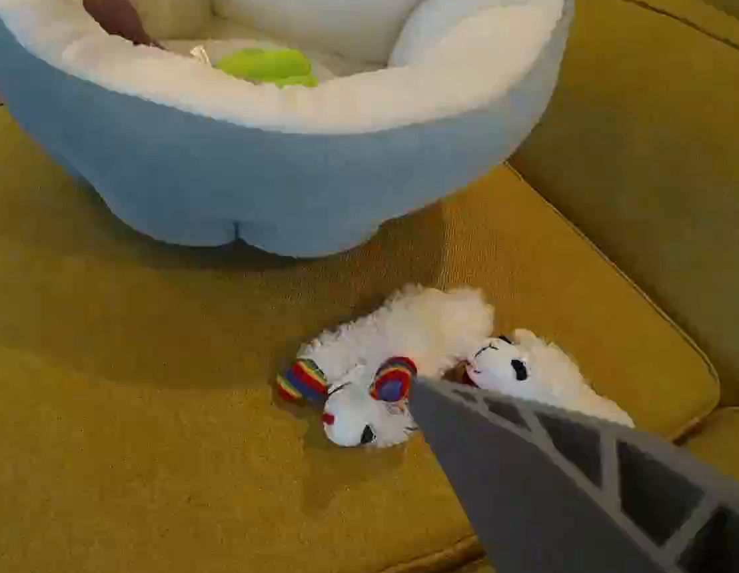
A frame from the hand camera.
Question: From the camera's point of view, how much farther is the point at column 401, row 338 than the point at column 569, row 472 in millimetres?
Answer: 360

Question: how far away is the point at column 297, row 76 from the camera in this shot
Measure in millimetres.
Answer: 545

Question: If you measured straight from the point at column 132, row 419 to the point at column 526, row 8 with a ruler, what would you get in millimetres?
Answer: 422

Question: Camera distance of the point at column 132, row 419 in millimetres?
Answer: 414

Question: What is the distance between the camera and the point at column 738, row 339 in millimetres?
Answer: 671

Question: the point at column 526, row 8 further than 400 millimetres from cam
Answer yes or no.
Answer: Yes.

